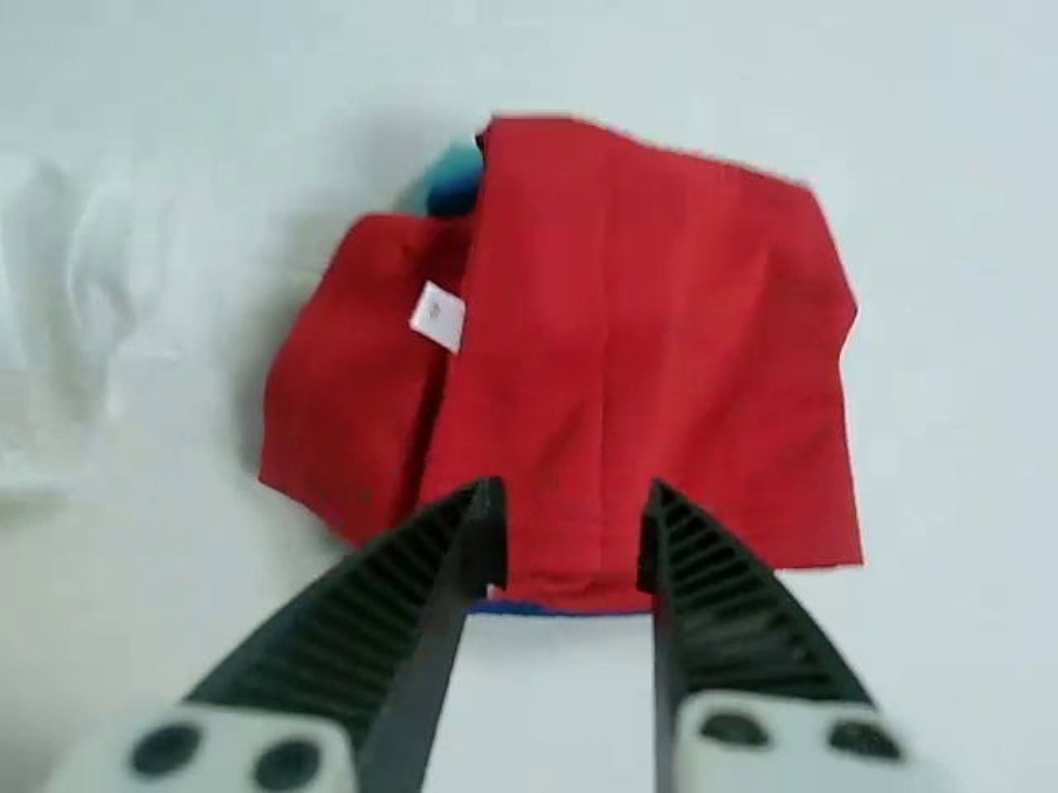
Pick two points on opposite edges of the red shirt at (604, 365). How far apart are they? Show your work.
Real size ≈ 18.4 cm
Endpoints: (273, 365), (838, 365)
Size in the image = 838 - 273 = 565 px
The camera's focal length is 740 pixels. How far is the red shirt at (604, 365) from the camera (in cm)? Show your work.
Distance from the camera = focal length × real size / size in the image = 740 × 18.4 / 565 = 24.1 cm
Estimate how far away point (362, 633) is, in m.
0.09
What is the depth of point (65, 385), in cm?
24.5
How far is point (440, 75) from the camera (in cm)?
30.0
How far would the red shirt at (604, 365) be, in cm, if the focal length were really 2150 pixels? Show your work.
Distance from the camera = focal length × real size / size in the image = 2150 × 18.4 / 565 = 70.0 cm
